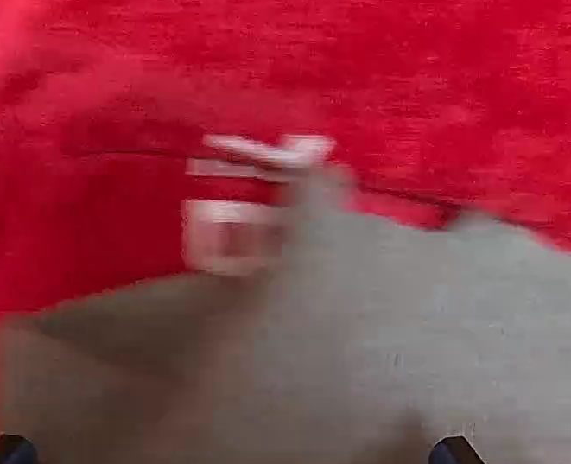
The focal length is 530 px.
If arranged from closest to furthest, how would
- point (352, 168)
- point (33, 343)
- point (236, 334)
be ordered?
point (33, 343), point (236, 334), point (352, 168)

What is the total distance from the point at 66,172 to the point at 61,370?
0.092 metres

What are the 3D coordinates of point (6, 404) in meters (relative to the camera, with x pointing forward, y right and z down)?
(0.114, -0.068, 0.042)

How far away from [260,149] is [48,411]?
0.100 m

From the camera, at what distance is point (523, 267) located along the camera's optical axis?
181 mm

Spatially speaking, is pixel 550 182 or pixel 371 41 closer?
pixel 371 41

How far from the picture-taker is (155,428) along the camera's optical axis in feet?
0.408

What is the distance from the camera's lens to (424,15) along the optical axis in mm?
119

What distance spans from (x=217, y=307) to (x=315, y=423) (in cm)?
4.2

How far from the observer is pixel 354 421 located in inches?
5.44

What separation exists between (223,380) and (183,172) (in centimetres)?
7.7

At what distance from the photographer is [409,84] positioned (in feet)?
0.449

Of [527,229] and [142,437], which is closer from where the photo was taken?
[142,437]

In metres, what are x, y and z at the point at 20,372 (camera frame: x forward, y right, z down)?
(0.118, -0.066, 0.034)

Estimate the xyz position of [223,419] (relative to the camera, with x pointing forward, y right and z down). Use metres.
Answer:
(0.130, -0.015, 0.048)

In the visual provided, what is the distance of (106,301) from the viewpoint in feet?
0.452

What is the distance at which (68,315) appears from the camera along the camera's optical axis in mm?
131

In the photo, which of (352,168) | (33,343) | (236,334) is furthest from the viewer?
(352,168)

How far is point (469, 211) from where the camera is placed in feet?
0.591

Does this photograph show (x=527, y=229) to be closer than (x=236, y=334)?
No

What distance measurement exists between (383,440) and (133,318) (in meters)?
0.076

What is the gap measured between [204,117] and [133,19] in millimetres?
40

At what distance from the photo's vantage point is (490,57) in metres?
0.125
